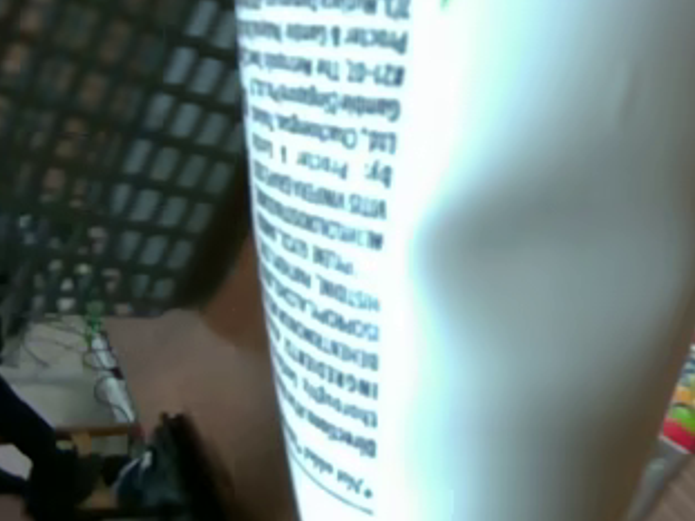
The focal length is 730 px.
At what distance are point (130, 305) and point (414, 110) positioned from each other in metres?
0.595

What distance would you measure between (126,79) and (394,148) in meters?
0.488

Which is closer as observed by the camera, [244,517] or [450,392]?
[450,392]

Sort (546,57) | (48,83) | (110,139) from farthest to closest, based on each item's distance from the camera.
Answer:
(110,139) > (48,83) > (546,57)

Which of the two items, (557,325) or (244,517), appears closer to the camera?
(557,325)

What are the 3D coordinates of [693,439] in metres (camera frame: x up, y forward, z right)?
(-0.073, 0.281, 0.141)

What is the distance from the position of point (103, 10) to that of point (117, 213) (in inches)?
6.06

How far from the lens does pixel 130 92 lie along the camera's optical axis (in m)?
0.518

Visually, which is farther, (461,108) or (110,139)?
(110,139)

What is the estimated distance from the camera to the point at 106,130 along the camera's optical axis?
525 mm

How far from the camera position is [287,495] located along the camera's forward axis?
1.682 ft

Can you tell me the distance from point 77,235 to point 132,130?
92mm

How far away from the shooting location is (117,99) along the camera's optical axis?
0.516 m

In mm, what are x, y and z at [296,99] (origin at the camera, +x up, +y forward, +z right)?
(14, 66, -4)

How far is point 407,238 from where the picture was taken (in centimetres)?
6.2

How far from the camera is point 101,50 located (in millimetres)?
492

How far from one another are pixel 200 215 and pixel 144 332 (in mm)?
214

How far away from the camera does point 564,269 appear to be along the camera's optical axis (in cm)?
6.1

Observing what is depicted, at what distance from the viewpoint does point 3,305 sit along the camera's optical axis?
56.9cm

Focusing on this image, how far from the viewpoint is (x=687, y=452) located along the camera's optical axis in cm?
29.1

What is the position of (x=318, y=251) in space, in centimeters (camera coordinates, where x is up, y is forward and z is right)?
(0.1, 6.8, -0.2)

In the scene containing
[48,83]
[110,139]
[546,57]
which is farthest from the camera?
[110,139]
